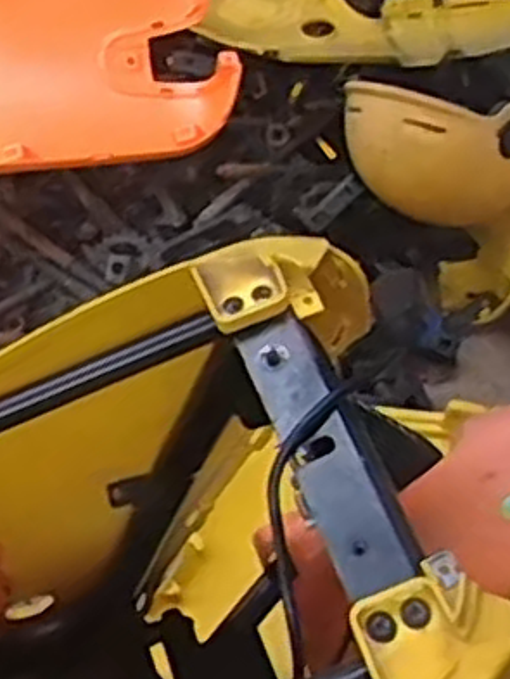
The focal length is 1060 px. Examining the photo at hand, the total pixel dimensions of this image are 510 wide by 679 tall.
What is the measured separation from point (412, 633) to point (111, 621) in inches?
16.55

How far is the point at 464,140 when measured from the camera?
111.2 cm

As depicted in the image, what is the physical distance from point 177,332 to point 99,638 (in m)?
0.361

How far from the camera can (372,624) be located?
1.534ft

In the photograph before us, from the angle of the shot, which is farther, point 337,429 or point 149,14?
point 149,14

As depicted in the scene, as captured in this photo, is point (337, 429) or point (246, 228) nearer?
point (337, 429)

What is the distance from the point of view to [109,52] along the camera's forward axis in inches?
47.15

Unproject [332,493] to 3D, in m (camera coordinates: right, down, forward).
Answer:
(0.036, 0.072, 0.504)

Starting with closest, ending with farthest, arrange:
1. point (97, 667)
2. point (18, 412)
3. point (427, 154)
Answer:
point (18, 412) < point (97, 667) < point (427, 154)

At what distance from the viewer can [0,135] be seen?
1147 millimetres

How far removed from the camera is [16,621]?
2.820ft

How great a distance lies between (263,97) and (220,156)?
0.095 metres

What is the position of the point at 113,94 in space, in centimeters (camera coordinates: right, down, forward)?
(-15.9, -27.6, 118.6)

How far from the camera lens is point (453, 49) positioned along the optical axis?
118.8 cm

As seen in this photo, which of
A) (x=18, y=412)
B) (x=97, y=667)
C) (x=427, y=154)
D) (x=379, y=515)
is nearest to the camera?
(x=379, y=515)

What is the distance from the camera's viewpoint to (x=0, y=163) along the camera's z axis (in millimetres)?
1100

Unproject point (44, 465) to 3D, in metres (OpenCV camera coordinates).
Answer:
(-0.197, 0.118, 0.983)

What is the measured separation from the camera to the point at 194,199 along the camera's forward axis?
3.937 ft

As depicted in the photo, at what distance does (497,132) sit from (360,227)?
0.197 m

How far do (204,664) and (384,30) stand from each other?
0.755 m

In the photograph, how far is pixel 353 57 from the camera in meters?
1.198

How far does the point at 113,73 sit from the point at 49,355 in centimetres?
69.3

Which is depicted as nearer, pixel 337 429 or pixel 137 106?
pixel 337 429
